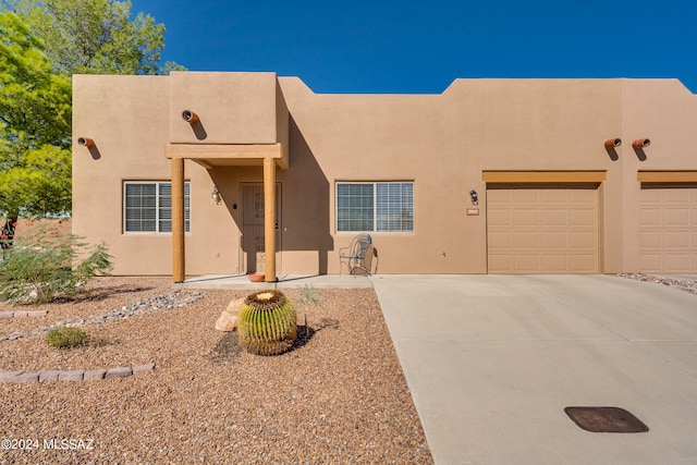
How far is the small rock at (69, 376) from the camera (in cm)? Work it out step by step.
Edges: (58, 376), (83, 376)
Physical size ≈ 24.1 cm
Apparent size = 83 - 58 = 25 px
Focal length ≈ 300 px
Depth = focal length × physical size / apparent size = 300 × 24.1 / 25 = 289.2 cm
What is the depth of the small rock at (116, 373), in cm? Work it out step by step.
Edges: (105, 374), (132, 370)
Physical size ≈ 26.2 cm
Apparent size = √((132 - 105)² + (374 - 370)²) = 27 px
Depth = focal length × physical size / apparent size = 300 × 26.2 / 27 = 291.1 cm
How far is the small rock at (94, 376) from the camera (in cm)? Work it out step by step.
Edges: (83, 375), (105, 374)
Physical size ≈ 20.6 cm
Apparent size = √((105 - 83)² + (375 - 374)²) = 22 px
Depth = focal length × physical size / apparent size = 300 × 20.6 / 22 = 280.9 cm
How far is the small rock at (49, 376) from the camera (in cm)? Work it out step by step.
Edges: (38, 376), (59, 375)
Physical size ≈ 18.9 cm
Apparent size = √((59 - 38)² + (376 - 375)²) = 21 px
Depth = focal length × physical size / apparent size = 300 × 18.9 / 21 = 270.0 cm
